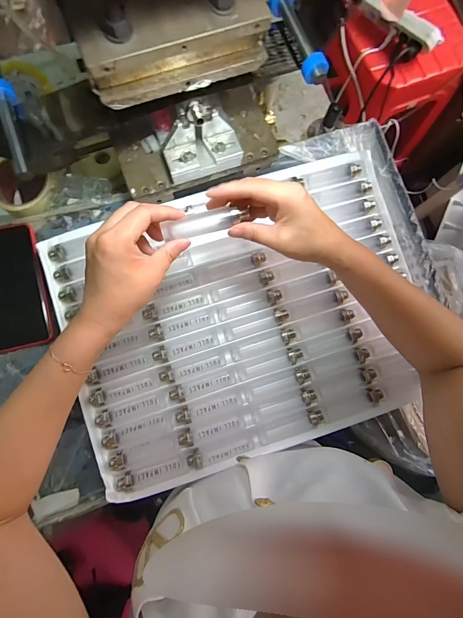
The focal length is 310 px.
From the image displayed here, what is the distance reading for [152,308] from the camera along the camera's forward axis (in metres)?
0.38

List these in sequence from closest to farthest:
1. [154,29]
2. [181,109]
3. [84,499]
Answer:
[154,29] → [181,109] → [84,499]

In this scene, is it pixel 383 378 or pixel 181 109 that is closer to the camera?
pixel 181 109

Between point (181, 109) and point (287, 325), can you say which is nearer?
point (181, 109)

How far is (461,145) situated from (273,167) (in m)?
0.85

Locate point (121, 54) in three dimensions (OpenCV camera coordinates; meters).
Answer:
(-0.094, -0.217, 0.260)

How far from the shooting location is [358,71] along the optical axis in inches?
29.01

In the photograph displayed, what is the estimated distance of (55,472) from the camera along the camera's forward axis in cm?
38.4

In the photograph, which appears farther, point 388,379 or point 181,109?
point 388,379

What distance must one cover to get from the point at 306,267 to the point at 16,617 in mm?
405

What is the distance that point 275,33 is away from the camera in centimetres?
34.6

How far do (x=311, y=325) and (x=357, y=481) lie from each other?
186 mm

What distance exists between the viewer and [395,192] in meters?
0.46

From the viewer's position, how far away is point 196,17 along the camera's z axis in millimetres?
268

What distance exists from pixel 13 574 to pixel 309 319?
0.36 metres

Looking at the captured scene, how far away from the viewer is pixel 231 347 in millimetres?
391

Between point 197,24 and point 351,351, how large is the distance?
0.38m

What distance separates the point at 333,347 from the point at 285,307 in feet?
0.27

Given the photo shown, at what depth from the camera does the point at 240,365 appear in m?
0.39

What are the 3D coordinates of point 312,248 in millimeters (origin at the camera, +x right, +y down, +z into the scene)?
(75, -57, 285)

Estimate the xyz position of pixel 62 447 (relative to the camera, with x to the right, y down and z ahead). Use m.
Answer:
(-0.215, 0.177, 0.389)

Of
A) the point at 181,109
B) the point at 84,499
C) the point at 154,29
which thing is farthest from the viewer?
the point at 84,499

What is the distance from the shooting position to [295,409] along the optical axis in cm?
39.2
